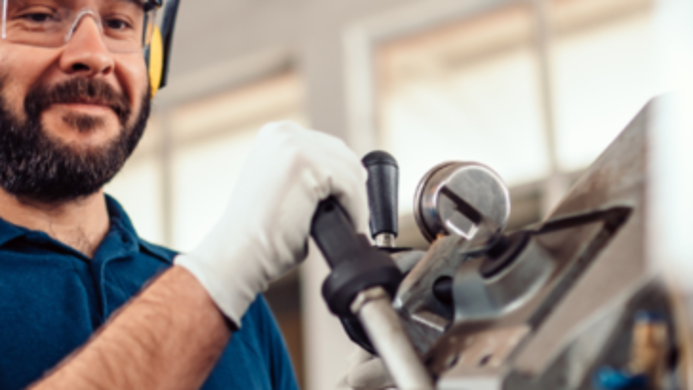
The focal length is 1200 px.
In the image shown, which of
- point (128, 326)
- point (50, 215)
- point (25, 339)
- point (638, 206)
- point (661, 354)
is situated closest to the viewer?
point (661, 354)

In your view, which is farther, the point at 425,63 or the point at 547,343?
the point at 425,63

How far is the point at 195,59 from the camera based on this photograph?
17.8 ft

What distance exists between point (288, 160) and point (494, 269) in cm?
23

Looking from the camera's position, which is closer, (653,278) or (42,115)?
(653,278)

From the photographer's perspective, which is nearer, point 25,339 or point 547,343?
point 547,343

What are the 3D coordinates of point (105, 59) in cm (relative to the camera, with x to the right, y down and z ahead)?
(-25, -14, 125)

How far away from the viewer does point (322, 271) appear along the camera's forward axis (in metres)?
4.68

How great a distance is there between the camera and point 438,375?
74cm

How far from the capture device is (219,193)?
208 inches

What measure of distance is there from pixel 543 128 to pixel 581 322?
3931 mm

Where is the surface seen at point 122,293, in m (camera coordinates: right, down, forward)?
(-0.24, 0.10, 1.25)

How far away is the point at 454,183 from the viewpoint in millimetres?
925

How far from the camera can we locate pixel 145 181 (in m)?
5.54

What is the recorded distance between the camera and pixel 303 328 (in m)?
4.82

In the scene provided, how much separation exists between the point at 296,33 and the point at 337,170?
167 inches

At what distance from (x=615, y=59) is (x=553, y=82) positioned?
0.79ft

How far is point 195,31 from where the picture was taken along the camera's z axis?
18.0 feet

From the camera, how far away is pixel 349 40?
5.00 m

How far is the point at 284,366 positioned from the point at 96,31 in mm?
452

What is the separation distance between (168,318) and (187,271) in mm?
47

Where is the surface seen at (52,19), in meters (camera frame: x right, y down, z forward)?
(-0.32, -0.19, 1.28)

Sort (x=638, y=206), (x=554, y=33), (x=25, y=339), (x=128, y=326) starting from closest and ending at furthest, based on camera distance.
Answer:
(x=638, y=206), (x=128, y=326), (x=25, y=339), (x=554, y=33)
